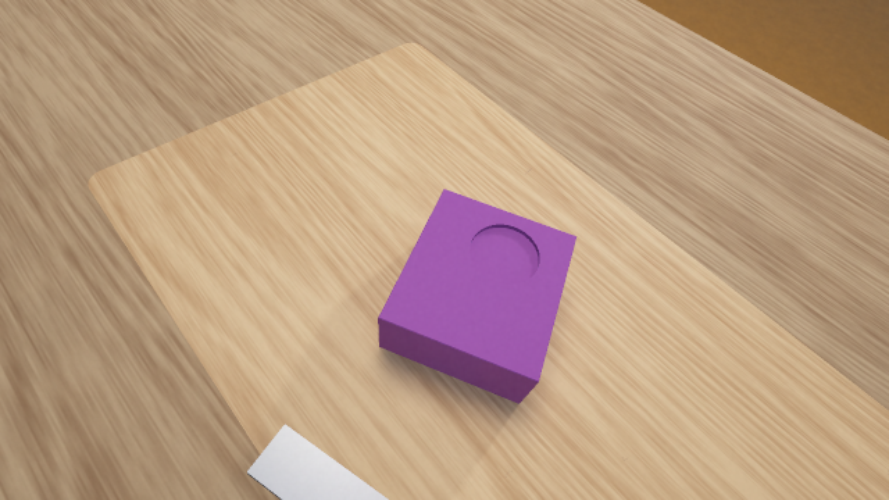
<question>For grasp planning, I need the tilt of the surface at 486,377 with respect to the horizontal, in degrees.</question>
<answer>90</answer>
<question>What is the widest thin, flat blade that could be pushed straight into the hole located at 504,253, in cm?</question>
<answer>4.7</answer>
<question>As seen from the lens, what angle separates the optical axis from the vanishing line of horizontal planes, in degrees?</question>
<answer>56</answer>
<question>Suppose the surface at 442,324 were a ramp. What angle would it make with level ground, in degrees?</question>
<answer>0</answer>
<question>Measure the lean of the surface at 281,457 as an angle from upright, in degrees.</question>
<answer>90</answer>
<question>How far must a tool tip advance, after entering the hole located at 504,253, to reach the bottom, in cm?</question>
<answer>0.4</answer>
